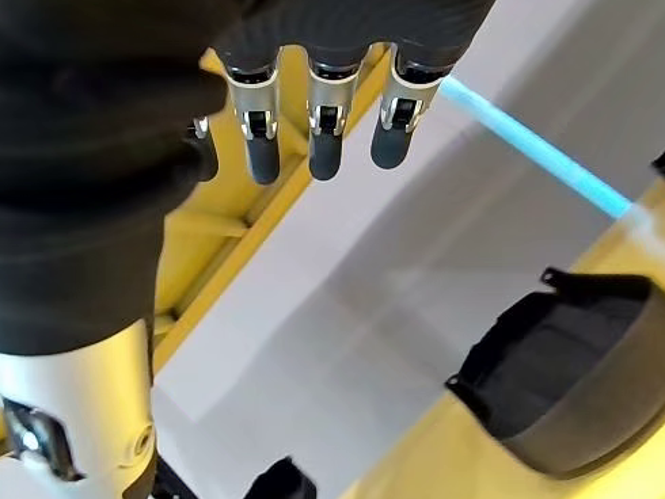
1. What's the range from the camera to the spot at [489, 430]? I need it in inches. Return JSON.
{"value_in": 11.3}
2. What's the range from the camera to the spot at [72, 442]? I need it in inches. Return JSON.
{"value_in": 2.9}
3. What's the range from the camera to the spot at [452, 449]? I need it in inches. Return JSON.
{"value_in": 15.4}
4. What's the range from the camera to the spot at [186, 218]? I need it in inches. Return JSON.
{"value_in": 18.7}
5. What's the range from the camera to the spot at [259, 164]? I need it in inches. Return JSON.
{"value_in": 7.3}
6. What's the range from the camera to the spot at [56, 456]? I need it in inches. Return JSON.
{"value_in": 2.9}
